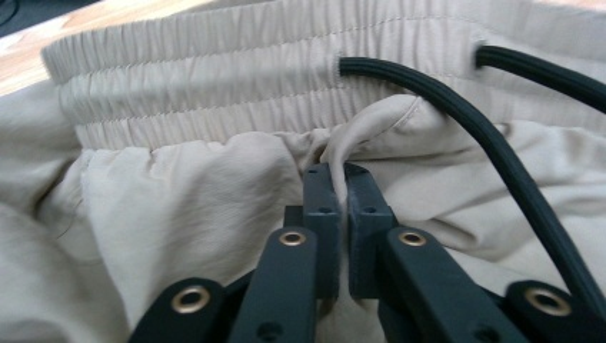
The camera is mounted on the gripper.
Input: Please identify which of pixel x=483, y=87 and pixel x=156, y=252 is nearest the camera.
Output: pixel x=156, y=252
Input: how far away is pixel x=180, y=183 from the camera in this shot
Output: 125 millimetres
Input: Which is closer to the camera if you compare pixel x=195, y=140 and pixel x=440, y=97?
Output: pixel x=440, y=97
Input: how much further back is pixel x=242, y=63 compared to pixel x=143, y=237
Output: 29 millimetres
Input: Straight-line distance, the elastic waistband near x=215, y=92 to pixel x=143, y=237?
Output: 70 millimetres
Input: At what distance from the camera does the elastic waistband near x=215, y=92 appear?
Output: 142 millimetres
